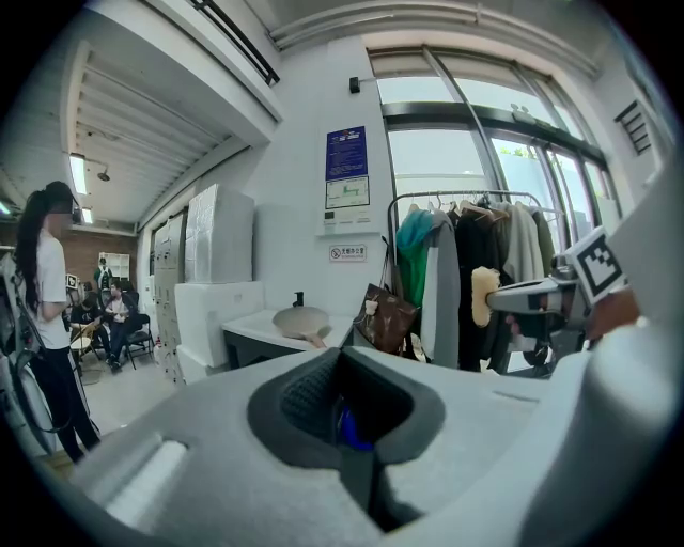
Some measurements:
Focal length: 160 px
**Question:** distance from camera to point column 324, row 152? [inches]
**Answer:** 41.9 inches, roughly.

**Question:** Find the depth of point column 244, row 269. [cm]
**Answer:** Its depth is about 112.6 centimeters.

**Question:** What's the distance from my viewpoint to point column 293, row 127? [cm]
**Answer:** That's 118.9 centimeters.

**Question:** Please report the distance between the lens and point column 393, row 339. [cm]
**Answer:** Depth: 72.0 centimeters.

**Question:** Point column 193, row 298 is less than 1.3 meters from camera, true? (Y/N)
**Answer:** Y

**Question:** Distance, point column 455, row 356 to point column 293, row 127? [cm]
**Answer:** The distance is about 202.6 centimeters.

